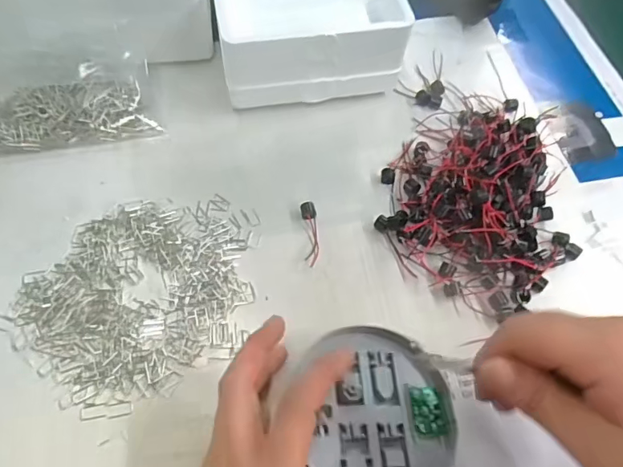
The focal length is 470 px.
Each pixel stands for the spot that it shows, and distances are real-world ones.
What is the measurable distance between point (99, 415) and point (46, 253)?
13.2cm

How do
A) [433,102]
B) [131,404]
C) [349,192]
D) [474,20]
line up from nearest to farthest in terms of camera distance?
[131,404] → [349,192] → [433,102] → [474,20]

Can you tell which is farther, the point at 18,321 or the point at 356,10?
the point at 356,10

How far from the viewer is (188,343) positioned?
0.328m

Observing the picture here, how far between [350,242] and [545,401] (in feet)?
0.611

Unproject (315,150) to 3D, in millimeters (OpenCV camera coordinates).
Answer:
(4, -73, 416)

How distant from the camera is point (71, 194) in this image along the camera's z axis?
38.2 centimetres

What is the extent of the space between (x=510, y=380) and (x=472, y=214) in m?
0.163

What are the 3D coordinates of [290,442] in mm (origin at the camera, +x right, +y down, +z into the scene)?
(-11, 104, 235)

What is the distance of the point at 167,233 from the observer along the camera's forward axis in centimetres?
36.2

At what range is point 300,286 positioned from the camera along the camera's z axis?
0.354 meters

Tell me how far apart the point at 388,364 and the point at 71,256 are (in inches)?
9.61

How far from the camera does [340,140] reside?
0.425 metres

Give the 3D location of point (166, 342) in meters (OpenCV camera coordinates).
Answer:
(-0.100, 0.075, 0.327)

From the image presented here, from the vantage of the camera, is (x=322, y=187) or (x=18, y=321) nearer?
(x=18, y=321)

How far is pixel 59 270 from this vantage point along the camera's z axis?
0.348m

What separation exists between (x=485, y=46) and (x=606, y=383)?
15.22 inches

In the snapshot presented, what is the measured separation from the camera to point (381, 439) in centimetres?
28.4

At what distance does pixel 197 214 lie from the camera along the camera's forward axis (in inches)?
14.87

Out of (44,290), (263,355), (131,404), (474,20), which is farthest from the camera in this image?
(474,20)

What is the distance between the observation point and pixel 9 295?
338mm

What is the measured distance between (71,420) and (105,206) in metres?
0.162
